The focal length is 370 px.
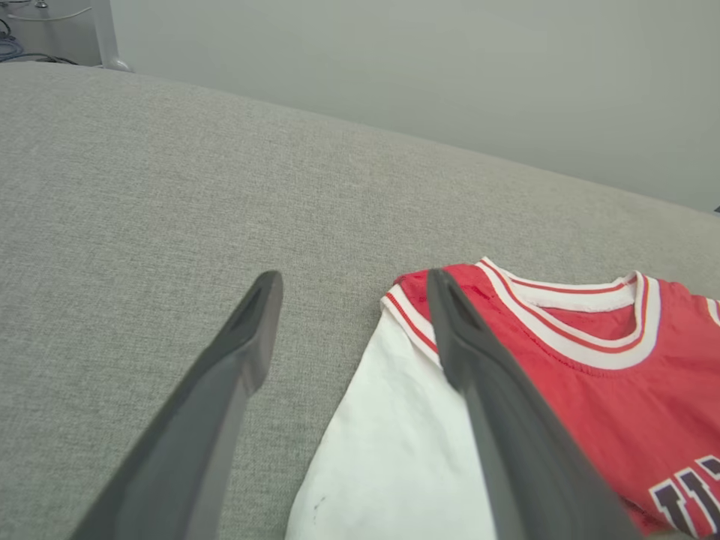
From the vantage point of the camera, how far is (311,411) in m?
0.173

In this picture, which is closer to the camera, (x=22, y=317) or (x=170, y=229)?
(x=22, y=317)

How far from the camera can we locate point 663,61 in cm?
52.4

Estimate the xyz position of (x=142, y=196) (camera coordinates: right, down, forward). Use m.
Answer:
(-0.137, -0.046, 0.221)

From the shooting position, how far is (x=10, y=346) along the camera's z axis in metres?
0.151

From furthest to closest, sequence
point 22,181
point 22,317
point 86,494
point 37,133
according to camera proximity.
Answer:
point 37,133 > point 22,181 > point 22,317 > point 86,494

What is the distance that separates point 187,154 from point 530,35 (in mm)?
498

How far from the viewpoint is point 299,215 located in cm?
24.7

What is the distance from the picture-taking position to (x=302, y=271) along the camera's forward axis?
0.218 m

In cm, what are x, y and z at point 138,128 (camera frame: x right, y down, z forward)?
(-16.8, -10.8, 26.3)

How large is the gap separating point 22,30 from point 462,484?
1521 millimetres

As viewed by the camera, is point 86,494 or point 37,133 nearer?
point 86,494

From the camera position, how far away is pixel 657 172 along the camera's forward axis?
2.209ft

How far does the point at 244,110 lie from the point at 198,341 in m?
0.238

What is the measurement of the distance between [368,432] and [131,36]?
25.05 inches

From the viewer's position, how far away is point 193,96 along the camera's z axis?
12.73 inches

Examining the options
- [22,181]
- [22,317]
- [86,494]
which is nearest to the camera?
[86,494]

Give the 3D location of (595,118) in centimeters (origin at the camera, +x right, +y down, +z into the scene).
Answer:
(37.8, -24.5, 59.3)

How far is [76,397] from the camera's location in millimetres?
148

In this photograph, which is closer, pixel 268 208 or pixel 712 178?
pixel 268 208

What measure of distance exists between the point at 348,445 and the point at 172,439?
12.1cm

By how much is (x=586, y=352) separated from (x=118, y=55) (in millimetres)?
700

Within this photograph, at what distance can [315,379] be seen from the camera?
0.598 ft
